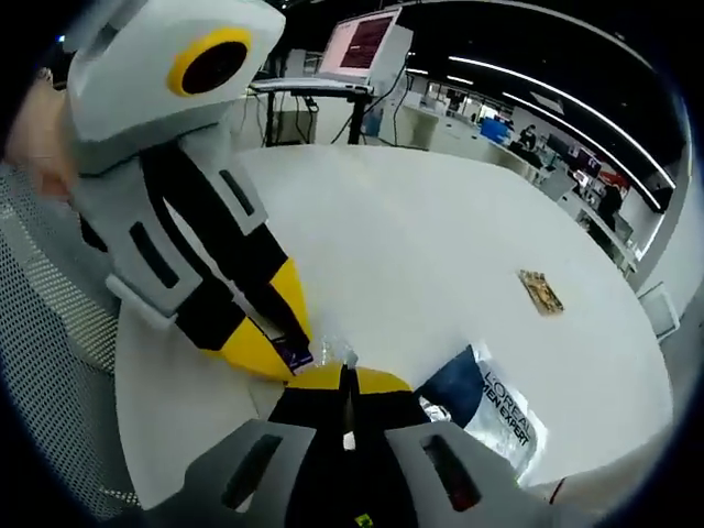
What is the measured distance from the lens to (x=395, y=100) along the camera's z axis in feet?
9.343

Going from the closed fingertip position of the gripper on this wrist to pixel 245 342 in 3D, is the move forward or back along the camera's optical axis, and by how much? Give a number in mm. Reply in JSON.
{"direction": "back", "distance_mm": 42}

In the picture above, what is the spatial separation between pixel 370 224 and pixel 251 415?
7.77 inches

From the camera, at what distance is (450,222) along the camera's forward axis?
10.78 inches

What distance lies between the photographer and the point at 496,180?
1.708 feet

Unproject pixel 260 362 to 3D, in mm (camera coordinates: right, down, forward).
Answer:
(-38, 42, 90)

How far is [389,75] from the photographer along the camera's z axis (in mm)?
2887

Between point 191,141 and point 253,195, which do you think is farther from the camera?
point 253,195

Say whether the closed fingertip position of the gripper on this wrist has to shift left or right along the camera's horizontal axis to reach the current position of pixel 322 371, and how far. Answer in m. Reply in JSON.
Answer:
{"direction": "left", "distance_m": 0.023}

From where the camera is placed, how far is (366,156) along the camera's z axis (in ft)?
1.333

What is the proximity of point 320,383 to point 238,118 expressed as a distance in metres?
1.730

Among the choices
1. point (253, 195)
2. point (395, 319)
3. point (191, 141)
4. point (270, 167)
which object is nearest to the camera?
point (191, 141)

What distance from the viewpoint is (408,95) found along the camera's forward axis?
272.6 centimetres

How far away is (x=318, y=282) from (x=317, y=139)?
78.88 inches

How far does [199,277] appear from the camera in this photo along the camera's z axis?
7.6cm

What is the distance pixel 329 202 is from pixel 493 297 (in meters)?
0.199

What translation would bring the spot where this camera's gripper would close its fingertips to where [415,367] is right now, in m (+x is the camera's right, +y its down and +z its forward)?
(0.030, 0.009, 0.004)

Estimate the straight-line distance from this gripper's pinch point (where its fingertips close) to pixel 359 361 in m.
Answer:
0.006

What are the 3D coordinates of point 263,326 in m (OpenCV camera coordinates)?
(-0.053, 0.038, 0.136)

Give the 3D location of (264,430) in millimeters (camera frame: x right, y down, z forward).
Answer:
(-25, 49, 53)

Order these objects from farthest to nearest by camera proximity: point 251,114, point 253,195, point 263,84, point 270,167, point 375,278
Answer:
1. point 251,114
2. point 263,84
3. point 270,167
4. point 375,278
5. point 253,195

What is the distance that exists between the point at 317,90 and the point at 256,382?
52.7 cm

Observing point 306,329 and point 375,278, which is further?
point 375,278

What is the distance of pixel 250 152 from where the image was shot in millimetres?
351

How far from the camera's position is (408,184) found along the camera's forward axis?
337mm

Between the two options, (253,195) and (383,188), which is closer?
(253,195)

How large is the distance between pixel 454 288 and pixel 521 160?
2401 millimetres
